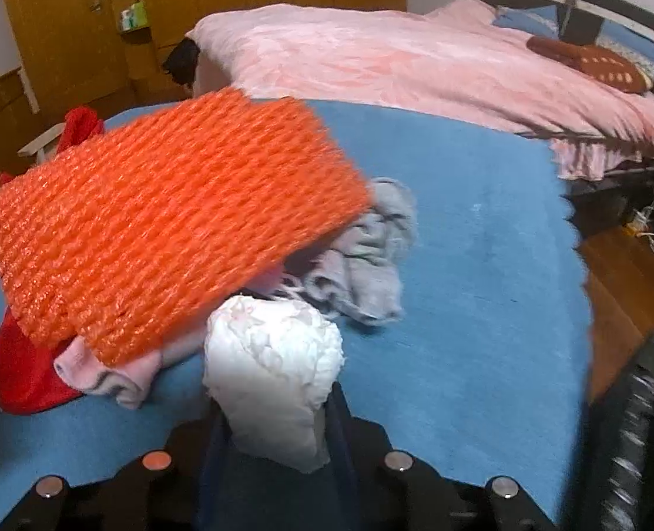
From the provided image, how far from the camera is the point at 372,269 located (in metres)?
0.166

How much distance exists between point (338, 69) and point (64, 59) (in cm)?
330.2

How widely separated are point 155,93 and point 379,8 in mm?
2136

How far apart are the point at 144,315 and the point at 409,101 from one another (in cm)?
57.1

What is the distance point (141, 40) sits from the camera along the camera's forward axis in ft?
7.472

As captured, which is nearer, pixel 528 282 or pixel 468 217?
pixel 528 282

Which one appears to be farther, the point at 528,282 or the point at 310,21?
the point at 310,21

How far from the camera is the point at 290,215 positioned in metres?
0.140

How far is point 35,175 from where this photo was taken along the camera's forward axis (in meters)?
0.109

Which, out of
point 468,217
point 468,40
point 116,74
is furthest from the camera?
point 116,74

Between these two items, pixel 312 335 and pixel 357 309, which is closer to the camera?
pixel 312 335

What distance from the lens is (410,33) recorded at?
0.898 metres

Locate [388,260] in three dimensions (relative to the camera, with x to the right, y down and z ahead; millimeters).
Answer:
(29, -3, 170)

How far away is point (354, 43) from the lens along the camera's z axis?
0.576m

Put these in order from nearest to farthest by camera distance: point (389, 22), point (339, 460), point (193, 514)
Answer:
1. point (193, 514)
2. point (339, 460)
3. point (389, 22)

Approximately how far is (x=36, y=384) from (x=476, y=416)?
19.9cm

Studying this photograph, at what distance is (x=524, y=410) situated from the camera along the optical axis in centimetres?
13.5

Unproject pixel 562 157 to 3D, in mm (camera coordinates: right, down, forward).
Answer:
(595, -285, 735)

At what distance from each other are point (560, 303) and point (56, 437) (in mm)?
279

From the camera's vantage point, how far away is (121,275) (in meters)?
0.109

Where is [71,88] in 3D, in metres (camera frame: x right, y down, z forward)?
(-2.269, -1.767, 2.443)

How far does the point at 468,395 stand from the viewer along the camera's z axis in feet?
0.467

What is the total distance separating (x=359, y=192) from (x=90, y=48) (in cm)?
357.8
